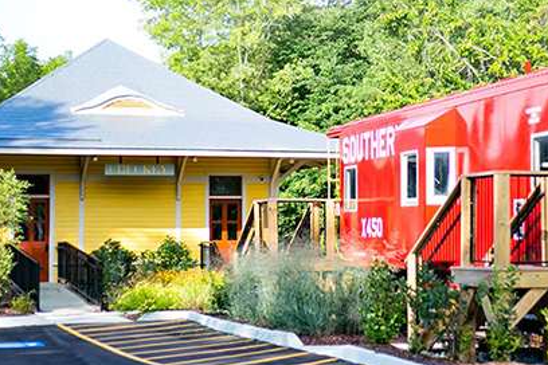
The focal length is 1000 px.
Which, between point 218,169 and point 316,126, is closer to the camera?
point 218,169

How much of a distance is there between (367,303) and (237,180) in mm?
14888

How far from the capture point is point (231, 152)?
2668 cm

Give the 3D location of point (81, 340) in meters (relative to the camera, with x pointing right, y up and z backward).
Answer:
(-3.20, -2.62, -17.21)

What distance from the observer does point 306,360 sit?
45.3ft

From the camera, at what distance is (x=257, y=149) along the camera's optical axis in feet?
88.9

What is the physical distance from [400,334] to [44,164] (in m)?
14.9

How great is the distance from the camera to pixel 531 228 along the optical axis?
12966mm

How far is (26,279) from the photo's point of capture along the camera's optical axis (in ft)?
75.1

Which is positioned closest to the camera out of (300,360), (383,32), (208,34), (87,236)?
(300,360)

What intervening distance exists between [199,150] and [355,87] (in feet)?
47.3

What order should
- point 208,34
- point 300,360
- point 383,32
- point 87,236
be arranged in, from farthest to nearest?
point 208,34 → point 383,32 → point 87,236 → point 300,360

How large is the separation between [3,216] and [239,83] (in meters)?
23.5

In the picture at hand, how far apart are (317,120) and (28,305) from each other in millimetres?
22551

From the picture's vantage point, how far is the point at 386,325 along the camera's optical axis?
14060mm

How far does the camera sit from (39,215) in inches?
1075

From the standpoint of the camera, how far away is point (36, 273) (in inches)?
869

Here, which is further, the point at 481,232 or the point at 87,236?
the point at 87,236

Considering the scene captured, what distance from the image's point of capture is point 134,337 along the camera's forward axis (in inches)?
683

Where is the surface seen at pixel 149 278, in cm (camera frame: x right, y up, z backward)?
(-290, -224, -2402)

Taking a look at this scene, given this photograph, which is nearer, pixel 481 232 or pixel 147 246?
pixel 481 232

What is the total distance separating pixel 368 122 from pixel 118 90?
1214 cm

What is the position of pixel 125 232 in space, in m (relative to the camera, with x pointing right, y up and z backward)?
(-4.04, -1.36, -27.94)
